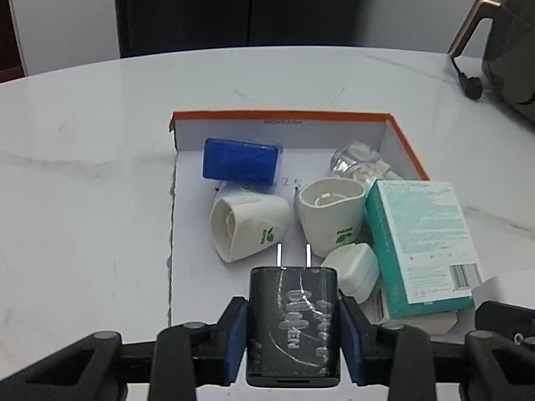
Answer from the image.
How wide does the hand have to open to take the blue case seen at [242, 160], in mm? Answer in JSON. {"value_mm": 33}
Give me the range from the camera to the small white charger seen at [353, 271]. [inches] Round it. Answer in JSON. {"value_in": 11}
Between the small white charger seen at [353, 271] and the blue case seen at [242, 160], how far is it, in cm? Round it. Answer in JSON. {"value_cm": 12}
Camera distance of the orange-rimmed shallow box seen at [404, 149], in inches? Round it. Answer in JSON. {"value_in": 16}
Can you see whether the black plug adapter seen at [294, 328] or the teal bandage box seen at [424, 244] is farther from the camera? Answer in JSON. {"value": "teal bandage box"}
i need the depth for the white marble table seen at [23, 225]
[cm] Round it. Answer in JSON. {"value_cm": 32}
